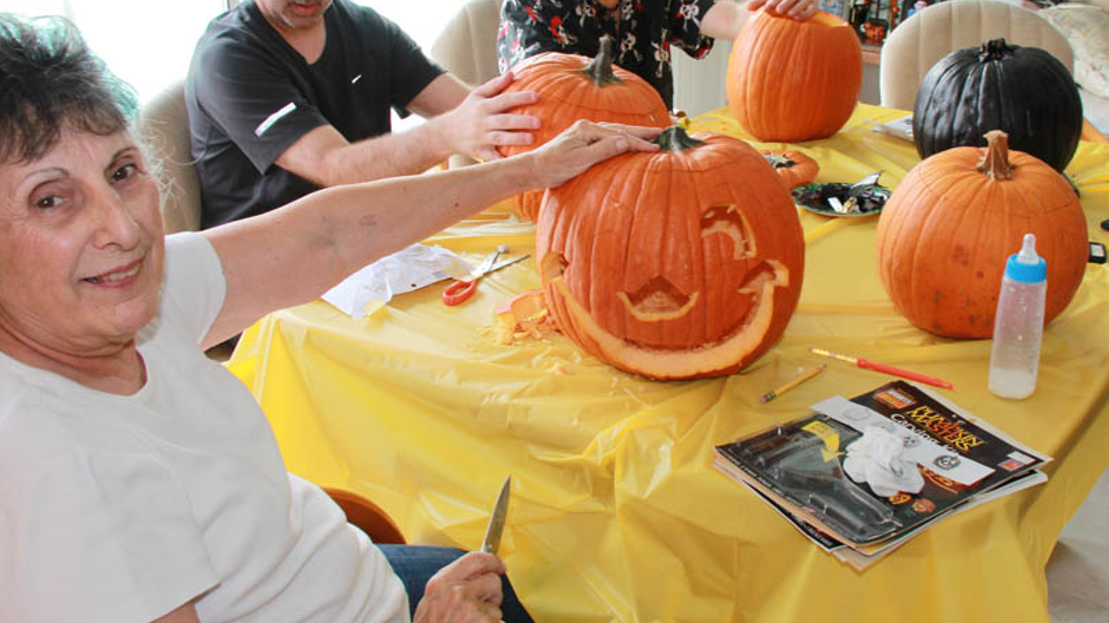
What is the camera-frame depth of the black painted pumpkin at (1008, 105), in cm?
176.3
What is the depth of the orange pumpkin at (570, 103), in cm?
160.7
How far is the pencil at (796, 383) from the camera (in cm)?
125.5
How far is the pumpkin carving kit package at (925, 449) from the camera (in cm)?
107.0
